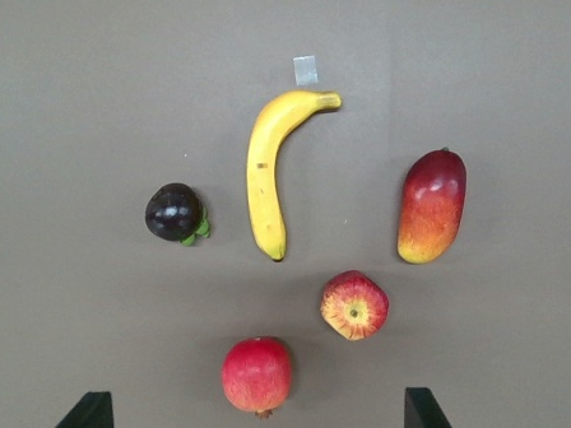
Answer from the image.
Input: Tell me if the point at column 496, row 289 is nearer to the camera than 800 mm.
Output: Yes
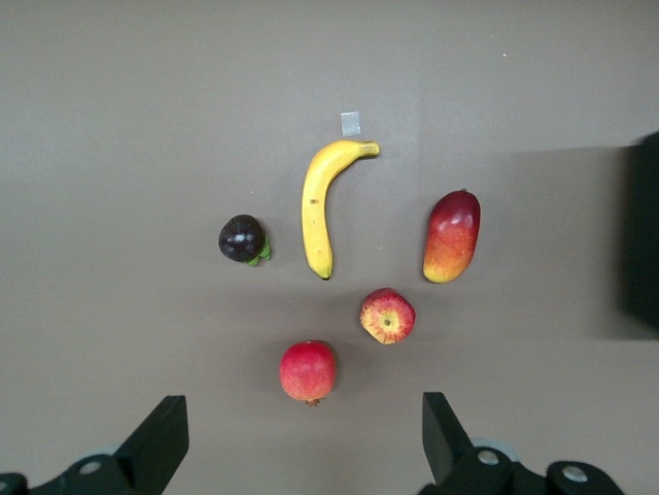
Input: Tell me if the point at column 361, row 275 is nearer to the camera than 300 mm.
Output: No
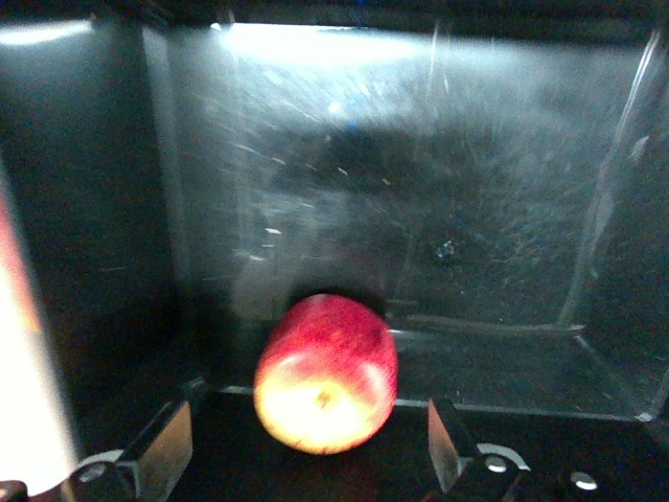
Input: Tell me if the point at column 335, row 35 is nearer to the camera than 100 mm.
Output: No
